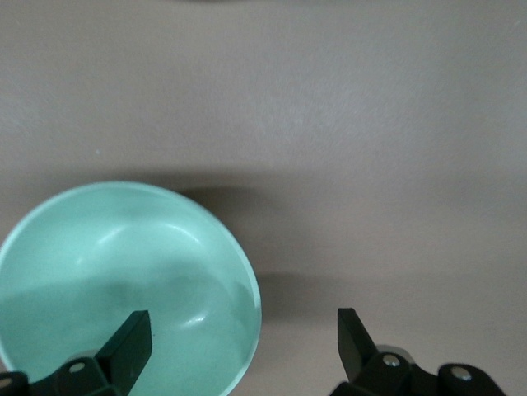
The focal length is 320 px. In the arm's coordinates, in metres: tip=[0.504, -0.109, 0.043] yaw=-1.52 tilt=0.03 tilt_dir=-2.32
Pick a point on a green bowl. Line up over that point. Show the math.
Green bowl: pixel (107, 251)
Where the gripper would land: (245, 302)
Gap right in the picture ≈ -0.086 m
Gap up in the picture ≈ 0.024 m
Picture right, in the arm's axes = (cos(yaw), sin(yaw)) = (cos(-1.52), sin(-1.52)) = (0.051, -0.999)
Picture up, in the arm's axes = (-sin(yaw), cos(yaw)) = (0.999, 0.051)
Move = gap right · picture right + gap up · picture up = -0.086 · (0.051, -0.999) + 0.024 · (0.999, 0.051) = (0.020, 0.087) m
Goal = tip + move = (0.504, -0.109) + (0.020, 0.087) = (0.524, -0.022) m
Distance to move = √(0.020² + 0.087²) = 0.089 m
Lined up to begin with (within 0.02 m)? 0.089 ≥ 0.02, so no
